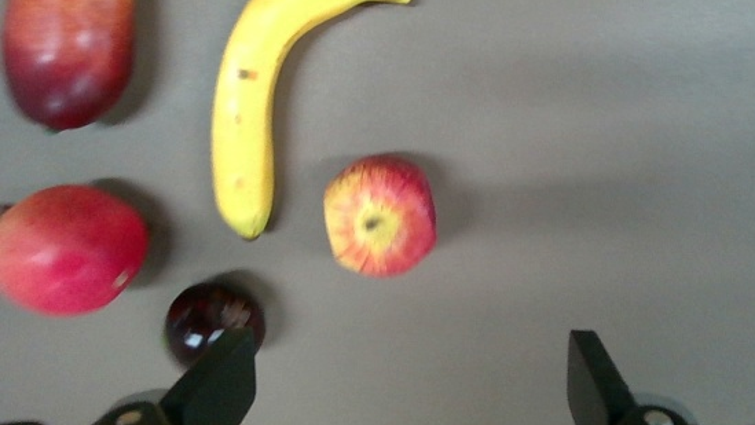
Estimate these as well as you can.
Q1. If the apple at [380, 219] slid steadily leftward across the picture while the small dark round fruit at [209, 308] stayed put, would their side-to-side gap shrink at first?
A1. Yes.

Q2. Suppose a light puff of air blows the small dark round fruit at [209, 308] slightly toward the camera's right. Do the small dark round fruit at [209, 308] and the apple end up closer together or further apart?
A2. Closer together.

